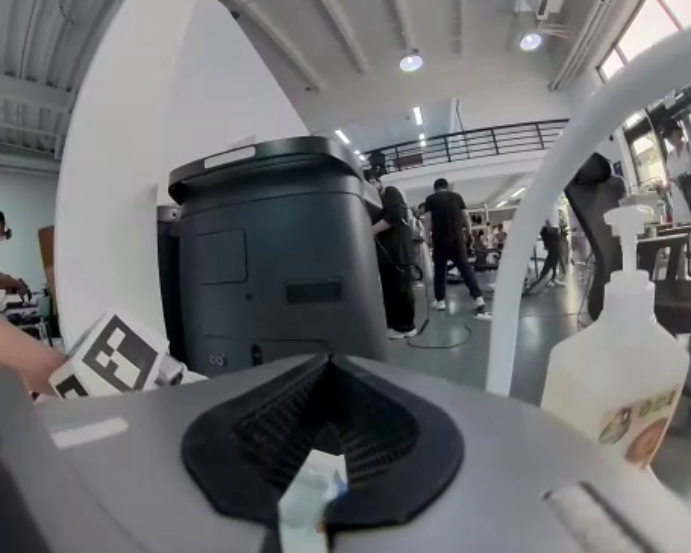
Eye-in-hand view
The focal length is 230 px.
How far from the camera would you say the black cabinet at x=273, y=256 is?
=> 0.469 metres
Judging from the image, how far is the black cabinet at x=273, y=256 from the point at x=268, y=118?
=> 2.452 metres
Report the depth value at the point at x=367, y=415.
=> 0.087 metres
